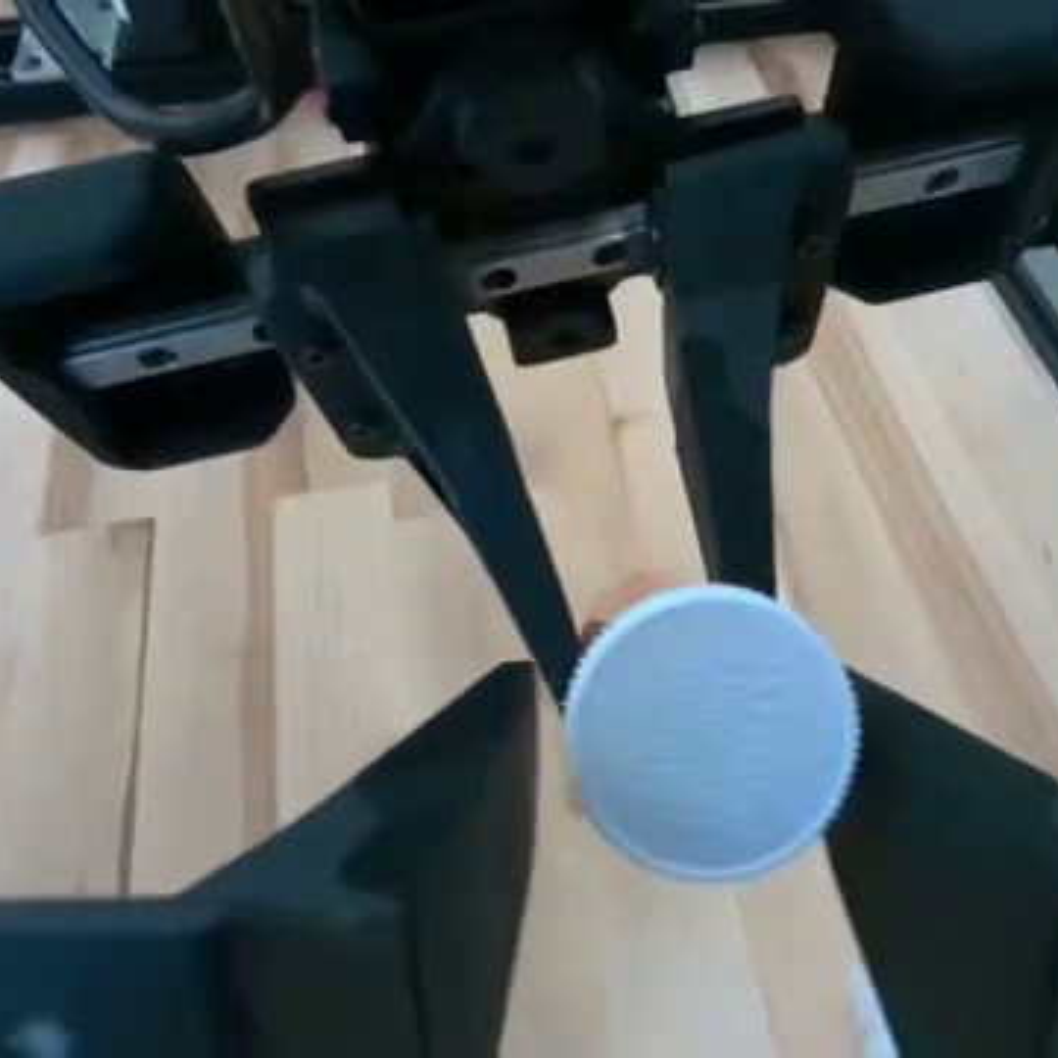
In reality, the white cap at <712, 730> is 0.025 m wide.
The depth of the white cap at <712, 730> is 0.082 m.
